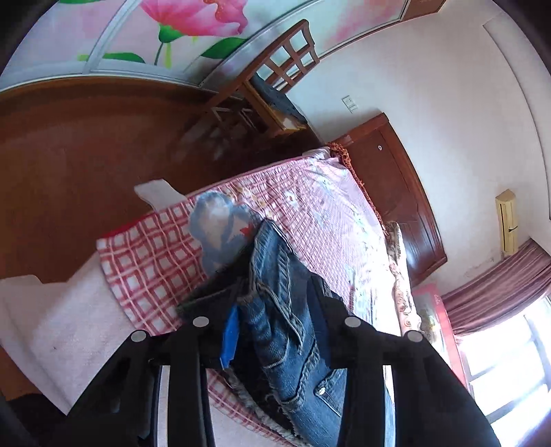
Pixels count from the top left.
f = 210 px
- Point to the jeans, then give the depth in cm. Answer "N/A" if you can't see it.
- <293, 330>, 12 centimetres
